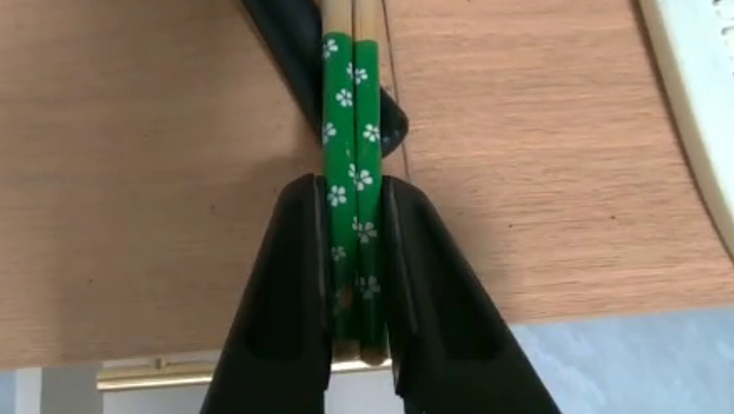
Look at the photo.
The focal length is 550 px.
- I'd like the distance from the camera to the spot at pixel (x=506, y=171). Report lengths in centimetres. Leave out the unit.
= 15.2
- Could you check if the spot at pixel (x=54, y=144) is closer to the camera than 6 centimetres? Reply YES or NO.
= NO
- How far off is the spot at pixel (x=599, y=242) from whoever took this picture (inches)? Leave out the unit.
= 6.0
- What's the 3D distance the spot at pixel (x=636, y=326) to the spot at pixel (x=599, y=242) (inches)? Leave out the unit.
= 37.3
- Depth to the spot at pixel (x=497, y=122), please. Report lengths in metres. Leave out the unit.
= 0.154
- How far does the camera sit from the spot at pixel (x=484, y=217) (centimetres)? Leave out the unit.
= 14.9
